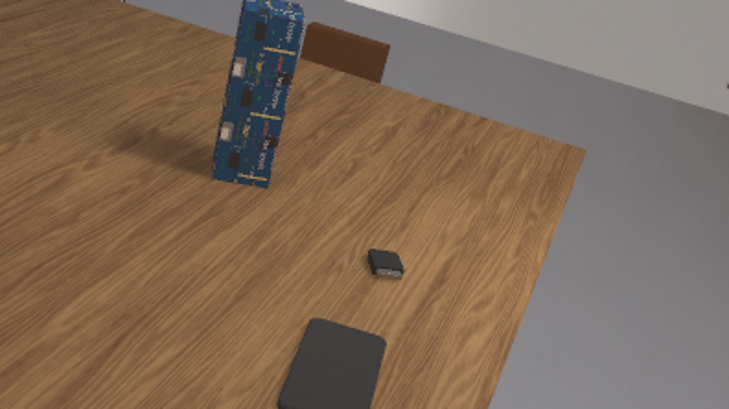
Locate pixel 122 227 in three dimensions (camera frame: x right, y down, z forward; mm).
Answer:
(-262, 24, 1054)

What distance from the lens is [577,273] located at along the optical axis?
2.931m

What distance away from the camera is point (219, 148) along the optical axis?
47.55 inches

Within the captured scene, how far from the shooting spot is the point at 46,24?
1619 millimetres

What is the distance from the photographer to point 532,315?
2.623m

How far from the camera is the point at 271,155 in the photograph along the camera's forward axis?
4.004ft

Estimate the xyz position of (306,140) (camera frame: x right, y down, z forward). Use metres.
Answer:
(-0.084, -0.090, 1.422)

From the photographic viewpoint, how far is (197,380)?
0.840 meters

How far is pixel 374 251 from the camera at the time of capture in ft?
3.698

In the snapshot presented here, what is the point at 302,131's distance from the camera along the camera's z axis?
145.2cm

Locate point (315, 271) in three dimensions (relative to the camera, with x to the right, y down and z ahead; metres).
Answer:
(-0.053, 0.073, 1.074)

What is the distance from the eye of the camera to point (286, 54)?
1.168 metres
